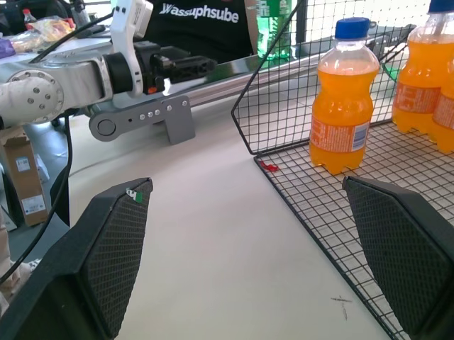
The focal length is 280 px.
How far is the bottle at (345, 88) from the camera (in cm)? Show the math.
Actual size ≈ 15.7 cm
Edges: (333, 174), (355, 18)
Size in the image = √((355 − 333)² + (174 − 18)²) = 158 px
Distance = focal length × actual size / size in the image = 280 × 15.7 / 158 = 27.8 cm
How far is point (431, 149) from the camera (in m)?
0.333
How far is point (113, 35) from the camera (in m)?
0.332
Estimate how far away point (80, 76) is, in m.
0.314
